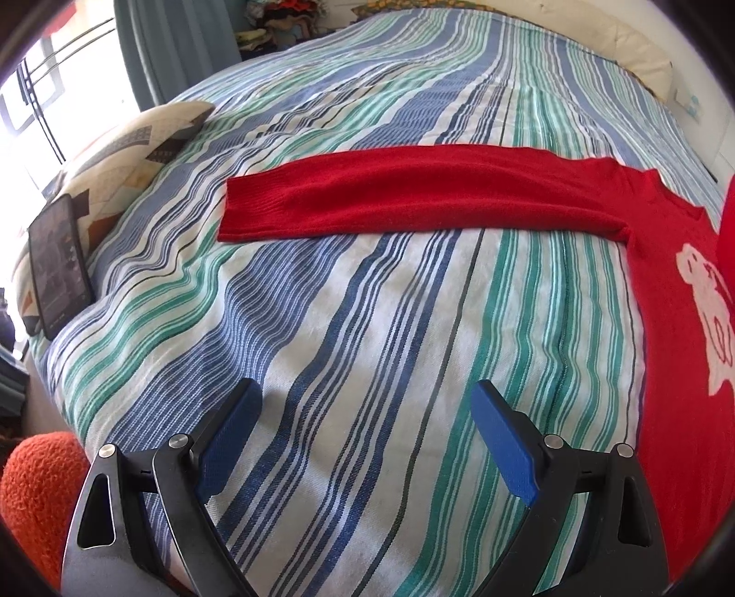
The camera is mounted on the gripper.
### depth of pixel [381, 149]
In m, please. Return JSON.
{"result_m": 0.200}

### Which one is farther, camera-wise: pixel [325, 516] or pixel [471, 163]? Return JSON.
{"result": "pixel [471, 163]"}

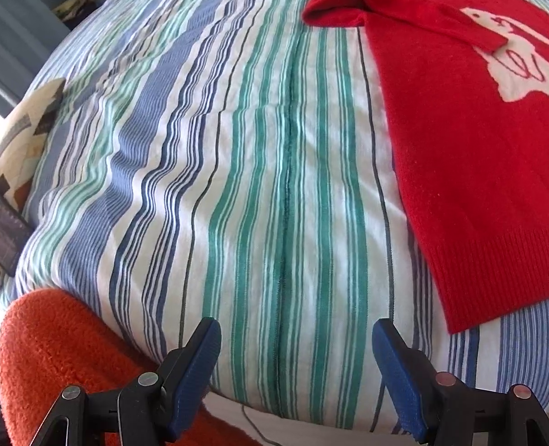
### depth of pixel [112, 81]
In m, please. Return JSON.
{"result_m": 0.321}

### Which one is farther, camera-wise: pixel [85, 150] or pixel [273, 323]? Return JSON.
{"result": "pixel [85, 150]"}

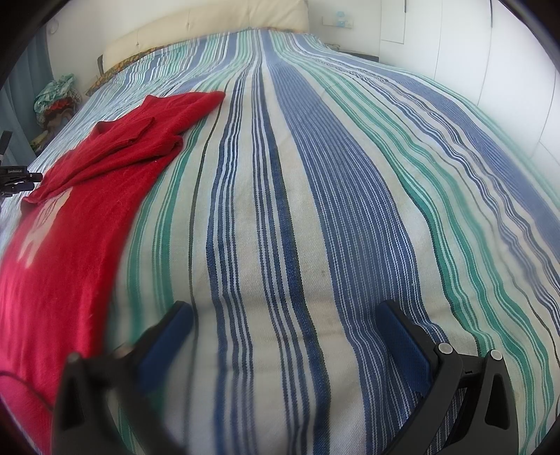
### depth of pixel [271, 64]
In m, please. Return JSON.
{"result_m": 0.403}

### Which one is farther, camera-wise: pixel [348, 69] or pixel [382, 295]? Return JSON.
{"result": "pixel [348, 69]"}

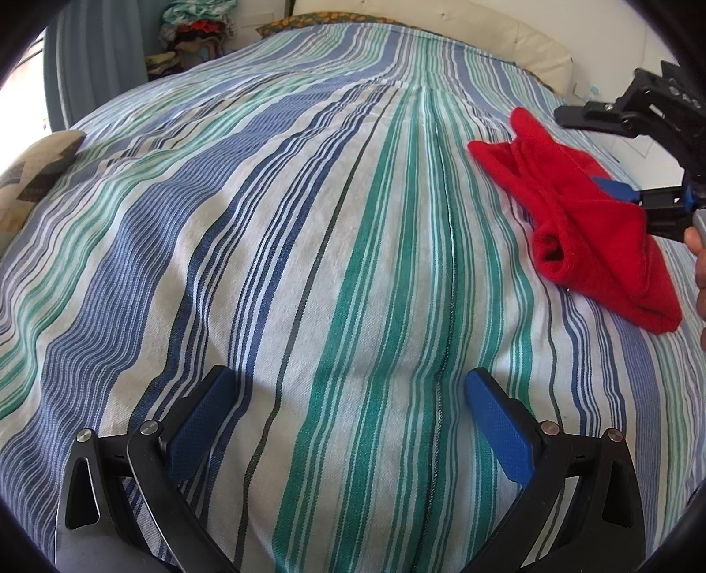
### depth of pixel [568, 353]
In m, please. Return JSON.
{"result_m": 0.096}

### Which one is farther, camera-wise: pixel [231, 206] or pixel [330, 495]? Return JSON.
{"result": "pixel [231, 206]"}

